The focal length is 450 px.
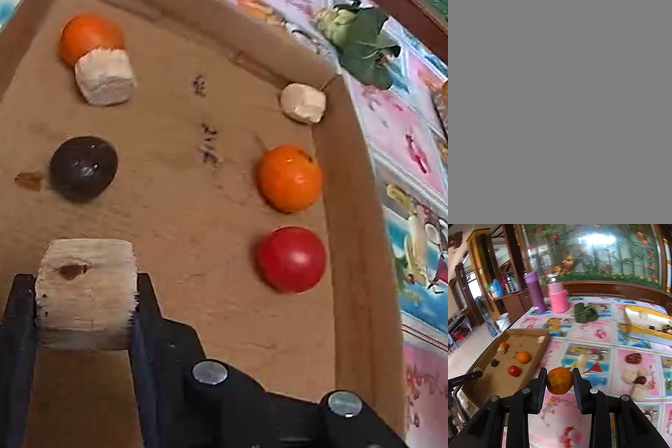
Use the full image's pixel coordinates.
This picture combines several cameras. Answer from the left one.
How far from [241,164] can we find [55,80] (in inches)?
4.22

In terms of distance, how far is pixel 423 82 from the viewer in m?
0.572

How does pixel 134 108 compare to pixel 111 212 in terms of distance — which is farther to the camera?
pixel 134 108

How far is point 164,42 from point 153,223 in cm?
13.3

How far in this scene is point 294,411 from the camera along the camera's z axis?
0.080 meters

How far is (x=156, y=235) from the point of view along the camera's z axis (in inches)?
7.37

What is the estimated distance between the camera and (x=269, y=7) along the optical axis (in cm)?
39.8

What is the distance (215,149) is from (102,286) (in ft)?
0.461

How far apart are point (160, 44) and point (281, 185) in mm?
116

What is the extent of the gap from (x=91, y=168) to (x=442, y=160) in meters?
0.436

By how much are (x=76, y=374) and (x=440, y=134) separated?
52.4cm

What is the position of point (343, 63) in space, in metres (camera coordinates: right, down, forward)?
(0.126, -0.151, 0.417)

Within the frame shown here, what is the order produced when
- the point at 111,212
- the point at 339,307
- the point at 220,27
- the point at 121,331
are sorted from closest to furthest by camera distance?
the point at 121,331
the point at 111,212
the point at 339,307
the point at 220,27

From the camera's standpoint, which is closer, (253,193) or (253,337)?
(253,337)

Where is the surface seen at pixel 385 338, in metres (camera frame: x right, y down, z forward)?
(0.083, 0.056, 0.207)

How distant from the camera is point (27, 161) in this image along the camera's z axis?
0.168 m

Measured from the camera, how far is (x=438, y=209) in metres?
0.392

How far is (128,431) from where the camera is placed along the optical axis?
14.3cm

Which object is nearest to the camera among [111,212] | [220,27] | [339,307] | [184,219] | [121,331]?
[121,331]

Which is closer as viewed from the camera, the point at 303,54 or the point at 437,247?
the point at 303,54

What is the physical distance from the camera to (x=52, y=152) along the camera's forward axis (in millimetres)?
176

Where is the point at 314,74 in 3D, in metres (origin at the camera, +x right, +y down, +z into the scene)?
(0.069, -0.102, 0.302)

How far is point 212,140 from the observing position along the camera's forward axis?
0.238 meters
